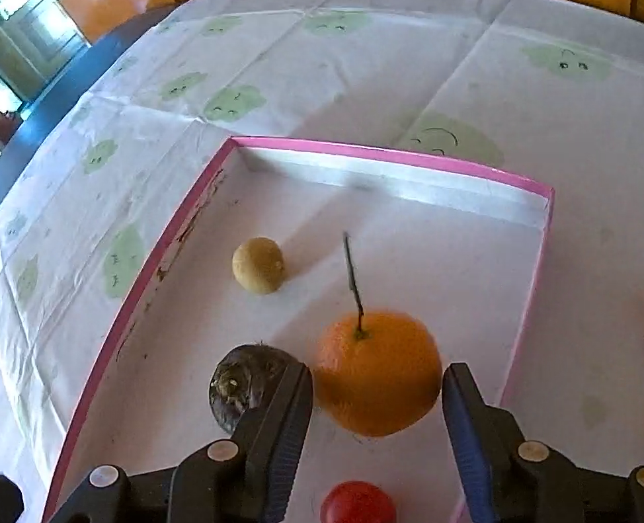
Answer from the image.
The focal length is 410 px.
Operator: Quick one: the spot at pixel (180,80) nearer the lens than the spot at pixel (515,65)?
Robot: no
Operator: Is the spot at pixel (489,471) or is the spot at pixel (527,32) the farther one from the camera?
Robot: the spot at pixel (527,32)
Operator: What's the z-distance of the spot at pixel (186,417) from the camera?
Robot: 19.0 centimetres
